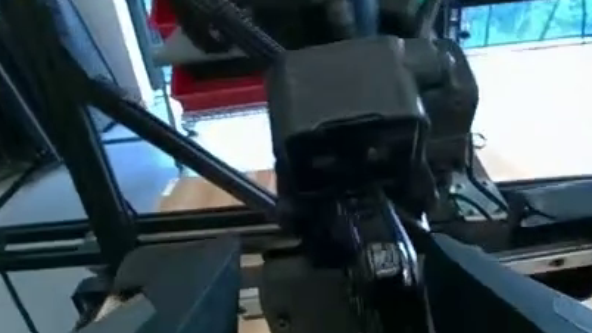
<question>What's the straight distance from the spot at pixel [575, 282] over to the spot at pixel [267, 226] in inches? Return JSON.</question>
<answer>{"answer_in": 16.6}</answer>
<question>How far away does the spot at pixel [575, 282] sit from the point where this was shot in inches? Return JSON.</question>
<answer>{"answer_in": 7.1}</answer>
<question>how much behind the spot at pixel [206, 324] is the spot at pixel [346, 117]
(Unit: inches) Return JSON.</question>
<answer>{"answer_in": 2.8}</answer>
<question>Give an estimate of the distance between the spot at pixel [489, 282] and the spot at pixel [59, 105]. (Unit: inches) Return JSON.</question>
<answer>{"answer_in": 18.7}</answer>
